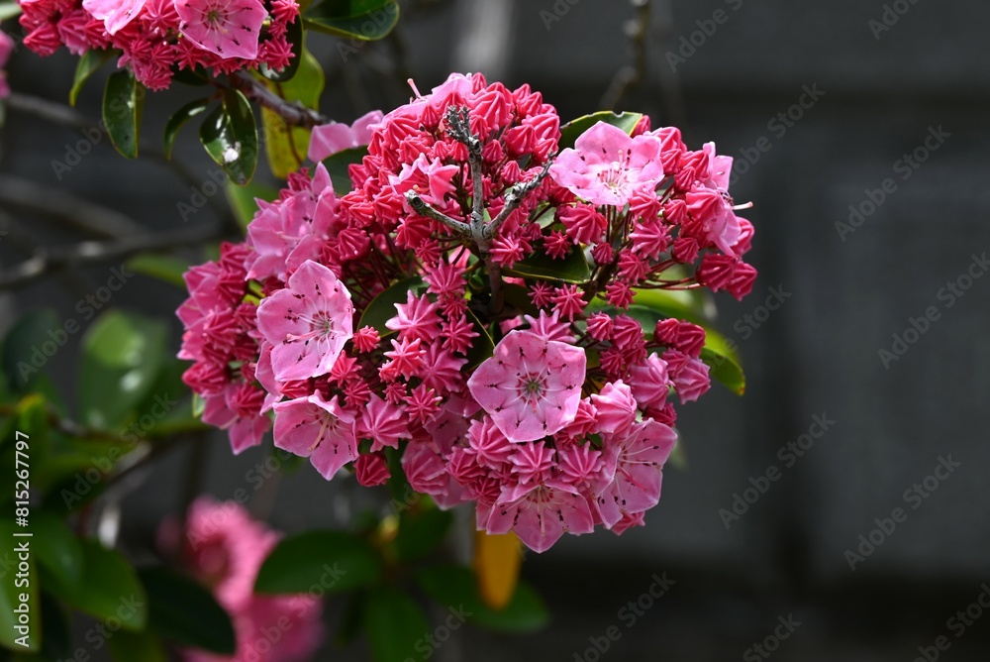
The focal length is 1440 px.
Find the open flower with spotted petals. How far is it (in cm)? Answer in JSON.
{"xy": [307, 322], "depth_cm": 24.2}
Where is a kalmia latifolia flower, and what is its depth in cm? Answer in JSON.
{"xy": [475, 307], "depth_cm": 25.2}
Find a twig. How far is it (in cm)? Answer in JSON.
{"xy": [277, 102], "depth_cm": 26.8}
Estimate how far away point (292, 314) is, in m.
0.24
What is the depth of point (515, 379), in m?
0.23
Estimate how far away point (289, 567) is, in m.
0.34
